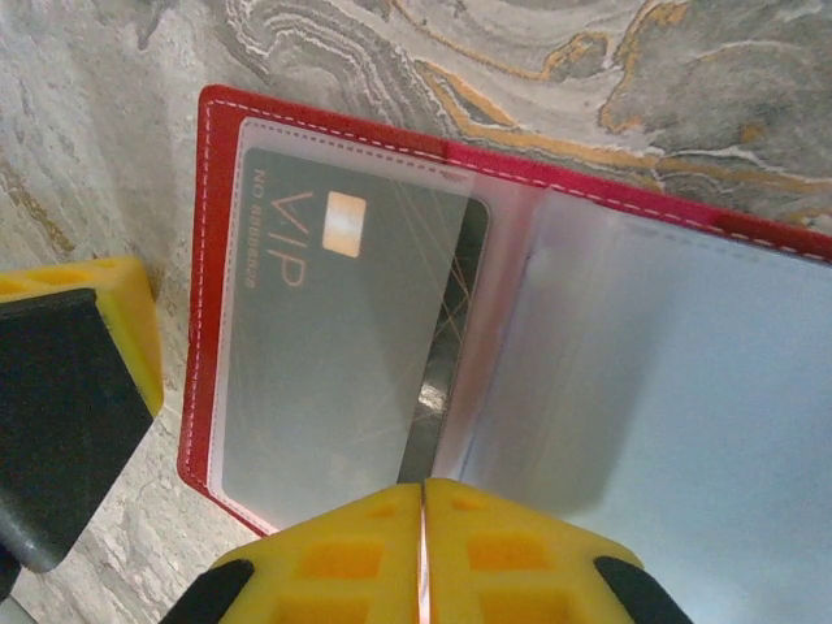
[request] how far do I still have to push forward to be even with the open card holder near (390, 137)
Measure in meters.
[reply] 0.031 meters.
[request] distance left right from fingers to the open card holder near (390, 137)? Measure in meters.
[reply] Left: 0.006 meters.
